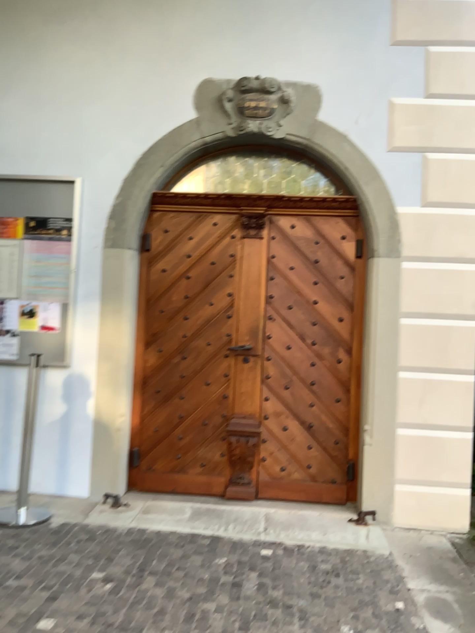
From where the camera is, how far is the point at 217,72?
3.80m

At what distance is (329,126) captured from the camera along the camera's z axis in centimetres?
372

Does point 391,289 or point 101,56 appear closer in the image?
point 391,289

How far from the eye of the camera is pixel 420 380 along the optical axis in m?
3.57

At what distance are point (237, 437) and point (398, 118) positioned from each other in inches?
98.4

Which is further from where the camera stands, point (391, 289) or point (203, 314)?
point (203, 314)

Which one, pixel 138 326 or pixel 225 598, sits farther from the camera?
pixel 138 326

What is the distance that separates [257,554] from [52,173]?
2.89 m

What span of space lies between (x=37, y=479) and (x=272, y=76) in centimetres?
327

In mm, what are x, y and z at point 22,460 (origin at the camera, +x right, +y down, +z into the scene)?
(-1478, 1037, 3660)

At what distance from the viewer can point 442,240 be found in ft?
11.8

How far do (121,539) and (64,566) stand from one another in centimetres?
45

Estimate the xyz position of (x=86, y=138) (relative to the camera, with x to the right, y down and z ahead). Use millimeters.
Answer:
(-1071, -1223, 3791)

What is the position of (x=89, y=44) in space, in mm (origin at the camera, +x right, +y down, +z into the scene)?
(-1071, -1927, 3855)

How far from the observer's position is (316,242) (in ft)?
12.6

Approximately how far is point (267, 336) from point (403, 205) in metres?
1.31

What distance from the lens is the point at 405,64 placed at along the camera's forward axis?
12.2 feet

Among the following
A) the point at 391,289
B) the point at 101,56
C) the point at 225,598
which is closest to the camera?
the point at 225,598

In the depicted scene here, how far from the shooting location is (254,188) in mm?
3955

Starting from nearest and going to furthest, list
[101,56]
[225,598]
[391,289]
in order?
[225,598], [391,289], [101,56]

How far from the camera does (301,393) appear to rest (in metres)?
3.79

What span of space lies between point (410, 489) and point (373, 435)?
43cm

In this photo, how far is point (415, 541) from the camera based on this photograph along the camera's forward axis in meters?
3.47
